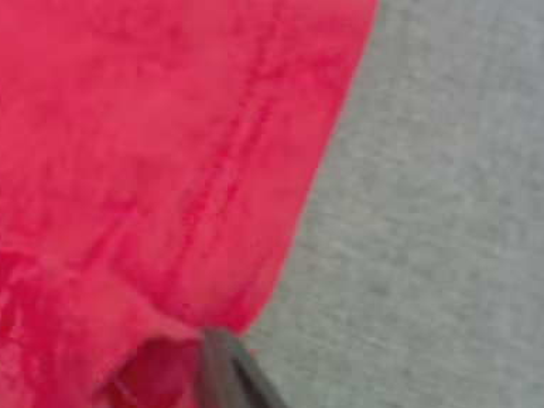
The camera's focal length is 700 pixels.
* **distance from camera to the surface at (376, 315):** 6 inches
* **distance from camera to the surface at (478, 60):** 7 inches
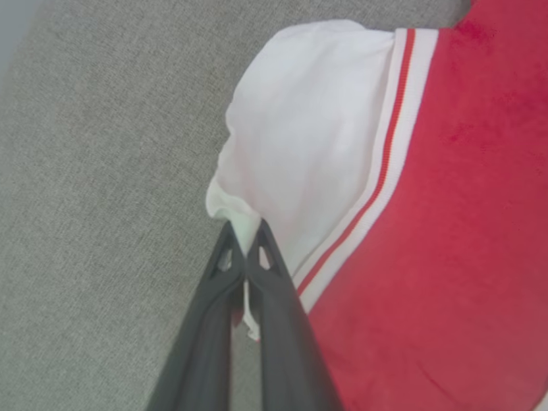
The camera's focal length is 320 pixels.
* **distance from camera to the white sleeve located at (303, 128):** 6 inches
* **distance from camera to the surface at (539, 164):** 6 inches
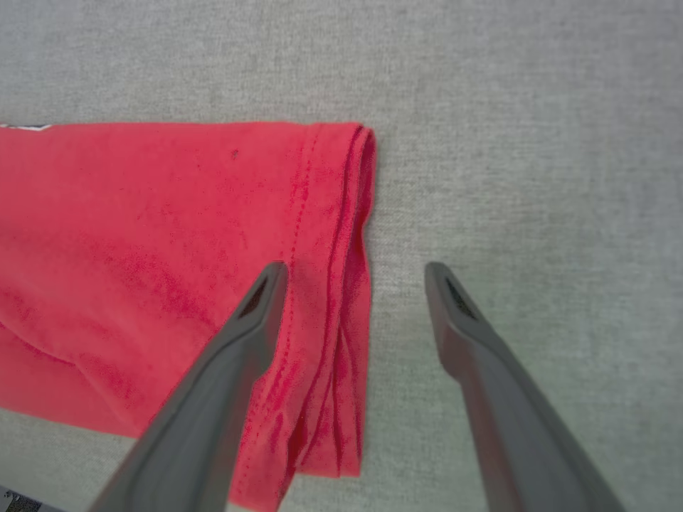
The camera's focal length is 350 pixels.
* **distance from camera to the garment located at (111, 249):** 6 inches
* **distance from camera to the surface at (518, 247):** 5 inches
